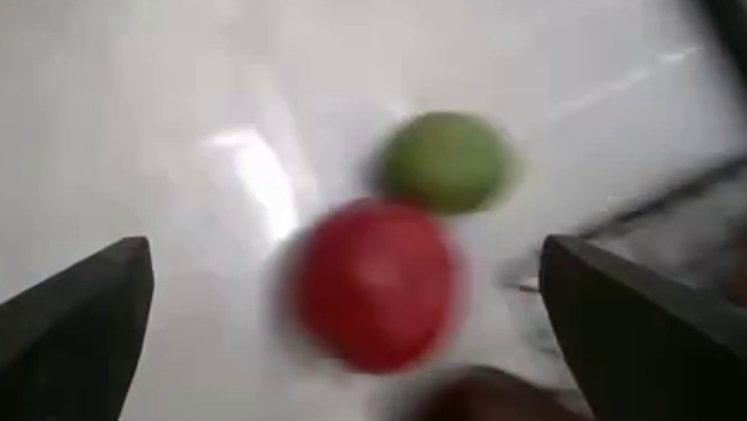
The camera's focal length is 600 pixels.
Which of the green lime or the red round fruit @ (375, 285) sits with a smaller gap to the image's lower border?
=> The red round fruit.
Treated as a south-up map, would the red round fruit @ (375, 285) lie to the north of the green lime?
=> Yes.
